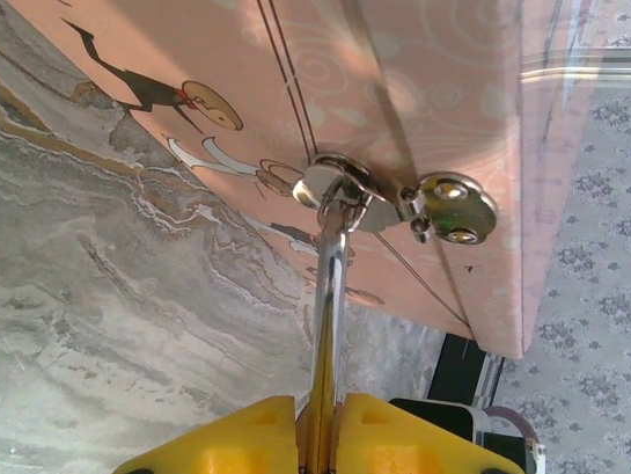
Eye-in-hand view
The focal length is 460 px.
Operator: Between point <278, 432> and point <80, 270>, what's the distance? (Unit: inches)
Robot: 2.4 inches
Operator: Quick check: how far is point <136, 234> from point <120, 432>? (Unit: inches)
Robot: 2.2 inches
Operator: how far is it point <302, 59> to point <413, 438>
(Unit: inches)
Robot: 2.3 inches
Operator: Which of point <595, 155> and point <278, 432> is at the front, depth-wise?
Robot: point <278, 432>
Operator: the depth at point <302, 59>? (Unit: inches)
Robot: 2.4 inches
Operator: Is point <413, 438> set back farther from the camera than point <136, 234>? Write 1 for yes and 0 for no.
Robot: 0
